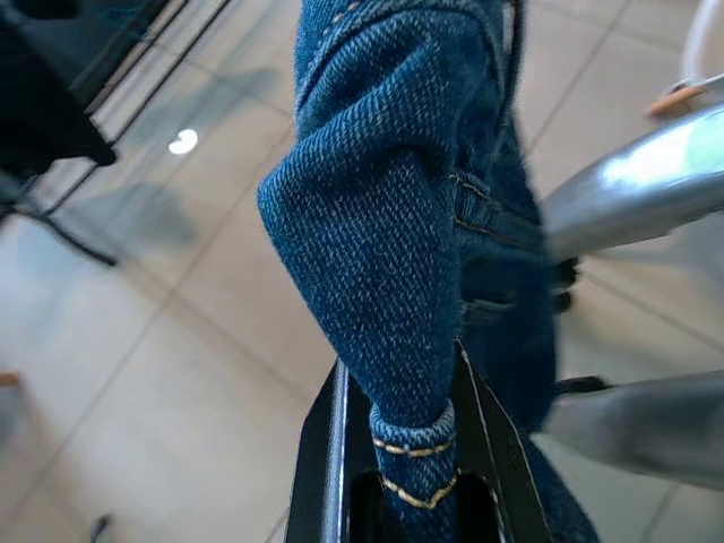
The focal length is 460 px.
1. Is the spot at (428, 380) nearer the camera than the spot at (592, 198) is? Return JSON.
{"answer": true}
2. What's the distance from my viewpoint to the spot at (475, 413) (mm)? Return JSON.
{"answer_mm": 71}
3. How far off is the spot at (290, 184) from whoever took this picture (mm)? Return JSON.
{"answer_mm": 64}
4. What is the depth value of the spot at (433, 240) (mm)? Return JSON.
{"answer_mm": 63}
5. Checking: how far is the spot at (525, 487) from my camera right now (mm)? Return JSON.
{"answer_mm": 63}
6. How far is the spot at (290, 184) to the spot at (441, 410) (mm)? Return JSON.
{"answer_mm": 38}
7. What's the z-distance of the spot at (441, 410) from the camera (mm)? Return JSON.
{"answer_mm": 64}
